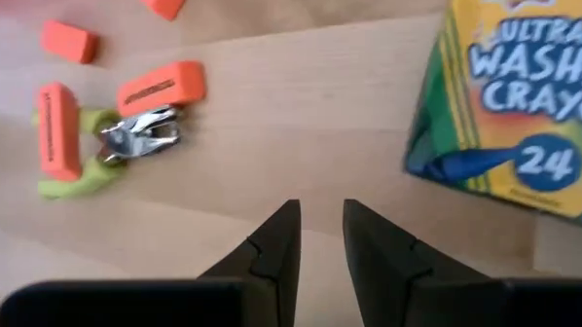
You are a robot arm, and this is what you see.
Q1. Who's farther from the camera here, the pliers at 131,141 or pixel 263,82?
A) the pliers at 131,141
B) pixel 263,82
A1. A

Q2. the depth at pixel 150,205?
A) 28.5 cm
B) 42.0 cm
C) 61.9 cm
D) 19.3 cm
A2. D

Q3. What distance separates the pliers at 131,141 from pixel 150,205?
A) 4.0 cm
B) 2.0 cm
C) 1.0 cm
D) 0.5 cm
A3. A

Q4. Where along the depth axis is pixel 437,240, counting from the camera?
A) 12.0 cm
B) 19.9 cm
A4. A

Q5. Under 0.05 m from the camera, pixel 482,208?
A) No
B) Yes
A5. A

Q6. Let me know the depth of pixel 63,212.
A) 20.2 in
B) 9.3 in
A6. B

